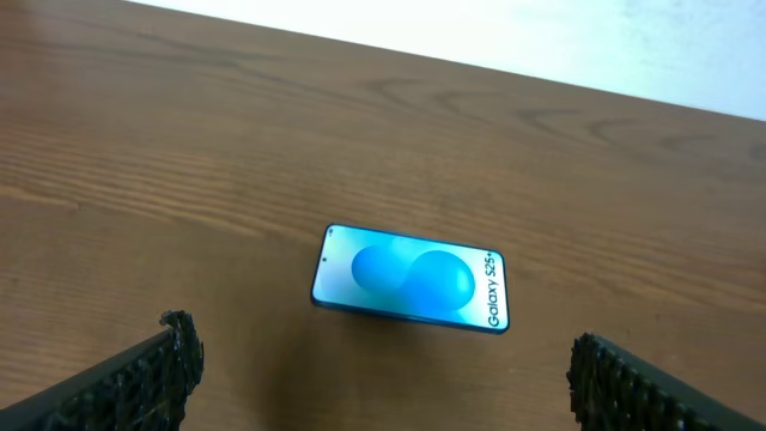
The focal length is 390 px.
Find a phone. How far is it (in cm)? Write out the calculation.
Location: (389, 274)
Edge pixels: (318, 263), (506, 294)
Span in the image = sqrt((506 - 318)**2 + (294 - 263)**2) = 191 px
True span ~ 15.5 cm
Distance = focal length * true span / span in the image = 390 * 15.5 / 191 = 31.6 cm
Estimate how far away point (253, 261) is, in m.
0.31
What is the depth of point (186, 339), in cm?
9.6
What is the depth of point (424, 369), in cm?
27.9
